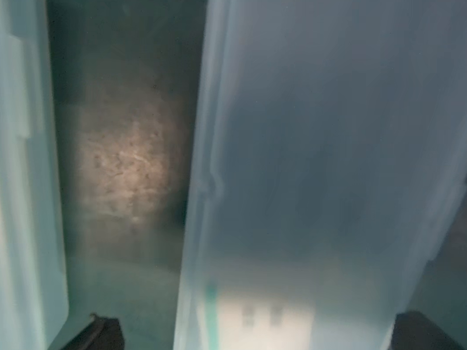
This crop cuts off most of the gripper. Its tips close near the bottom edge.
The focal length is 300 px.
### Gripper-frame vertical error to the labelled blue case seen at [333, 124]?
Move the gripper 59 millimetres up.

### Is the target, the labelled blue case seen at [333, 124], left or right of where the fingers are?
Should be right.

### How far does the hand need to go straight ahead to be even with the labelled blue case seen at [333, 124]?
Around 27 millimetres forward.

